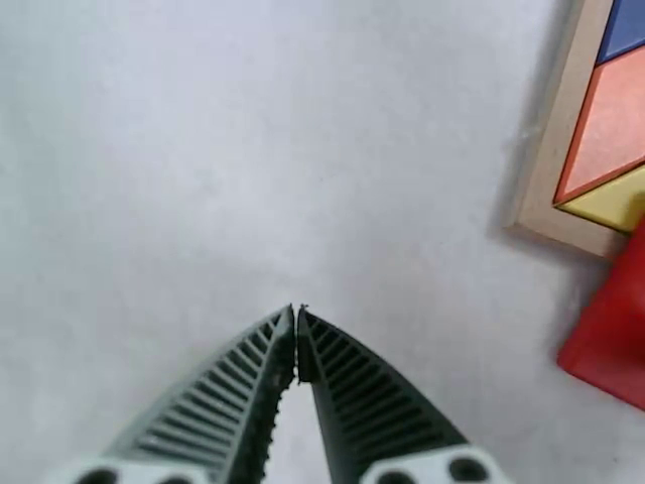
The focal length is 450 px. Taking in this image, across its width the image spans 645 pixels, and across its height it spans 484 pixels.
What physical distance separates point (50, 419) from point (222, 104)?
0.11m

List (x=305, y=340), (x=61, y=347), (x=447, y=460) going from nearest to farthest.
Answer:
(x=447, y=460) < (x=305, y=340) < (x=61, y=347)

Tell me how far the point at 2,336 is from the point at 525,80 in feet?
0.63

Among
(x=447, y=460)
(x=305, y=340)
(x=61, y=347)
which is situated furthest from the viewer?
(x=61, y=347)

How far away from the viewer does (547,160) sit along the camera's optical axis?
0.503 feet

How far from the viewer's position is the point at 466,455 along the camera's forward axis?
0.08 metres

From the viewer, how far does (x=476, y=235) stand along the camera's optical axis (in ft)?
0.50

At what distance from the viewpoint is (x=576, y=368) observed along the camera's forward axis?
0.15m

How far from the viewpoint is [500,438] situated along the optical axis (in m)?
0.15

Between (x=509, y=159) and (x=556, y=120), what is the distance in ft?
0.07

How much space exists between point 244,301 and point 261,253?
1.7cm

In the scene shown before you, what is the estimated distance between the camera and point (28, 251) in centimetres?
14.6

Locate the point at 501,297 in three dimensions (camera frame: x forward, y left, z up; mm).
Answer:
(152, -59, -17)

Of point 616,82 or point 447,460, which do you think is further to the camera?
point 616,82

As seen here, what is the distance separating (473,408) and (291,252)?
78mm

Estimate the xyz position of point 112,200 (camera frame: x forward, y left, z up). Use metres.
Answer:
(0.149, 0.069, 0.015)

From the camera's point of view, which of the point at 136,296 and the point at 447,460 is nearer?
the point at 447,460

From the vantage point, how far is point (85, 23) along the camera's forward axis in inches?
6.05

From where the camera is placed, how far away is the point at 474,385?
5.86 inches

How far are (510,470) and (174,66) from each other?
0.566ft

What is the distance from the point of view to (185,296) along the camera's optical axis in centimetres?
14.7

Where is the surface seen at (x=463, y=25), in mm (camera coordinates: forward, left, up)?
(159, -49, 77)
